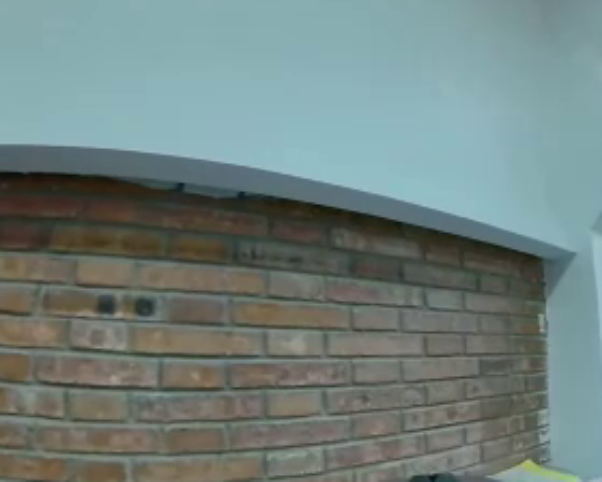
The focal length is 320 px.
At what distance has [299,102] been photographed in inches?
25.58

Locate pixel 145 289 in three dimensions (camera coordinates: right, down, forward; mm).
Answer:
(-290, 79, 621)

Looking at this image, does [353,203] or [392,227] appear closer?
[353,203]

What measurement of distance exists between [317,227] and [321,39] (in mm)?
417

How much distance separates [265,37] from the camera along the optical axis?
2.241ft

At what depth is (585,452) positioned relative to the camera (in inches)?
20.79

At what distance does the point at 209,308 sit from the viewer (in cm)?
63.1

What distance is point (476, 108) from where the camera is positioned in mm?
779

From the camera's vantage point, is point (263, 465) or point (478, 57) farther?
point (478, 57)

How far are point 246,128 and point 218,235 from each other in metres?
0.207

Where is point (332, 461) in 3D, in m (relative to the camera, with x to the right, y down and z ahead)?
(0.035, 0.437, 0.569)

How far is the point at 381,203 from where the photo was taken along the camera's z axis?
652mm

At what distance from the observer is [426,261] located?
760mm

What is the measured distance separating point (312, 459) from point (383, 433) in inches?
6.43

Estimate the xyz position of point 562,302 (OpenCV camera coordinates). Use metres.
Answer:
(0.764, 0.156, 0.745)

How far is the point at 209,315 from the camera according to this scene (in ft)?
2.059

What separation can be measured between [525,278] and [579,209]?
27.7 centimetres

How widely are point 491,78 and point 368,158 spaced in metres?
0.560

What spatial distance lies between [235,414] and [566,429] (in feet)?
2.954

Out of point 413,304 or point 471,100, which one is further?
point 471,100

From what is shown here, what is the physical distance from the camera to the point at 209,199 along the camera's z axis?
69.8 cm
